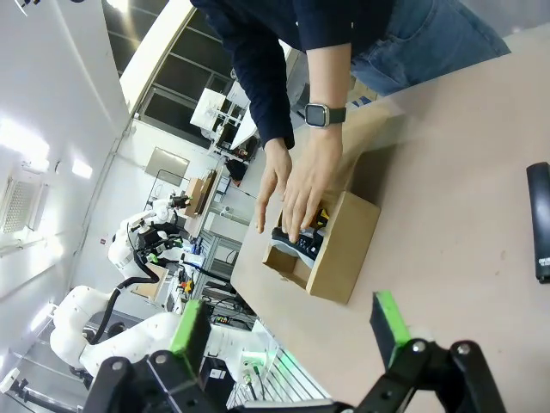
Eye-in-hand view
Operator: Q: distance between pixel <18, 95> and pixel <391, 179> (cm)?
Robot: 255.5 cm.
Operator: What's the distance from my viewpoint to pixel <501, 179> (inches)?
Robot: 12.5 in.
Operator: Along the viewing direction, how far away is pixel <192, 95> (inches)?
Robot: 234.6 in.
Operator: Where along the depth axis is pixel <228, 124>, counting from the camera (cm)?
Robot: 464.4 cm.
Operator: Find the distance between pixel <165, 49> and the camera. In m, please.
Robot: 5.498 m.
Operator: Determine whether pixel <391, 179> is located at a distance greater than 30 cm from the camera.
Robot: Yep.
